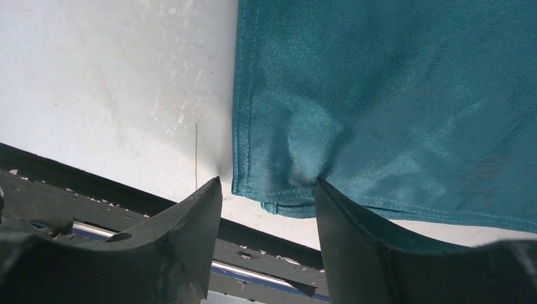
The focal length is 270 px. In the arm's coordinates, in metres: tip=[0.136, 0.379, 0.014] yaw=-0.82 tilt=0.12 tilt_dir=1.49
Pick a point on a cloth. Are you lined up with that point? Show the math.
Cloth: pixel (385, 102)
Going straight down, the gripper lands at: (267, 183)
Error right in the image ≈ 0.047 m
Error up in the image ≈ 0.056 m
Image right, in the arm's axes = (cos(yaw), sin(yaw)) = (cos(-0.82), sin(-0.82)) = (0.682, -0.731)
Image up, in the arm's axes = (-sin(yaw), cos(yaw)) = (0.731, 0.682)
Move = error right · image right + error up · image up = 0.047 · (0.682, -0.731) + 0.056 · (0.731, 0.682) = (0.073, 0.004) m
Target = tip + move = (0.136, 0.379) + (0.073, 0.004) = (0.209, 0.383) m
Distance to move = √(0.073² + 0.004²) = 0.073 m
Lined up (within 0.02 m)? 0.073 ≥ 0.02, so no
